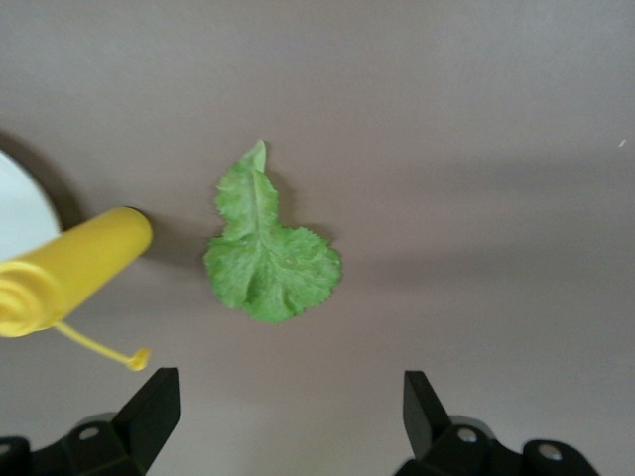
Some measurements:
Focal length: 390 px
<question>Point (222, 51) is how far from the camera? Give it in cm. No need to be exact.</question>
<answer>~31 cm</answer>
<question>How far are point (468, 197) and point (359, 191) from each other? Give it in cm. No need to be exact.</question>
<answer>~10 cm</answer>
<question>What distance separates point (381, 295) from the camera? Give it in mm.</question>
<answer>~383 mm</answer>
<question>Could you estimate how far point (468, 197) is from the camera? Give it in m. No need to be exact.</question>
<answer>~0.35 m</answer>
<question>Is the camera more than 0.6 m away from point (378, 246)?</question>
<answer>Nope</answer>
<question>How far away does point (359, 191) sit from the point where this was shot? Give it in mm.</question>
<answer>~348 mm</answer>
